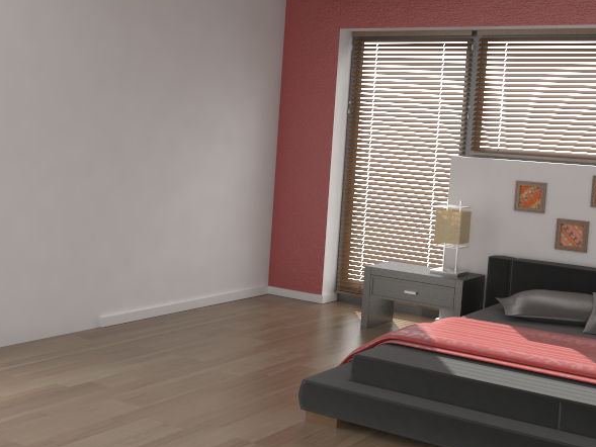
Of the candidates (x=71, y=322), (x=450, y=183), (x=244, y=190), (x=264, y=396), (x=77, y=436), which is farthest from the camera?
(x=244, y=190)

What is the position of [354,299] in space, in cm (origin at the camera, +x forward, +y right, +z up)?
(704, 44, -59)

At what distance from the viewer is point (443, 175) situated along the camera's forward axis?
21.6ft

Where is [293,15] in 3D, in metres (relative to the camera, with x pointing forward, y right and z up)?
(6.96, -0.03, 1.63)

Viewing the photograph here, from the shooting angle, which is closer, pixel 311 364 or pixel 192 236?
pixel 311 364

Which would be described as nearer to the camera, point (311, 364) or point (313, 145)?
point (311, 364)

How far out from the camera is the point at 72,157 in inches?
206

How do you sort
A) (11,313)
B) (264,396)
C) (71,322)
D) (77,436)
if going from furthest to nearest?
1. (71,322)
2. (11,313)
3. (264,396)
4. (77,436)

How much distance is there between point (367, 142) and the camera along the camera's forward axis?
6877mm

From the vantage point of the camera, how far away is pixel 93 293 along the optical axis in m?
5.52

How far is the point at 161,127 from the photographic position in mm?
5889

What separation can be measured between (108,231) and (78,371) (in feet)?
4.02

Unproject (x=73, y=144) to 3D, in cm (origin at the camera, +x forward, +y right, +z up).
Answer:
(523, -133, 47)

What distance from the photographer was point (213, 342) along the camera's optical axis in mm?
5429

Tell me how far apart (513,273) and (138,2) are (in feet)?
9.69

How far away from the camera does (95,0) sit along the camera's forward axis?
5.25 m

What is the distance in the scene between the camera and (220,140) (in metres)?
6.46

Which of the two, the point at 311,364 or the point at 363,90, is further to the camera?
the point at 363,90

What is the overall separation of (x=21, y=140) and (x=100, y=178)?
0.68 m

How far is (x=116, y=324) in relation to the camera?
5.71 meters

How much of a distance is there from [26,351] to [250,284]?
239 centimetres

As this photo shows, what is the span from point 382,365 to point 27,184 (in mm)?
2281

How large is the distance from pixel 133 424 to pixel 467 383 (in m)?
1.43
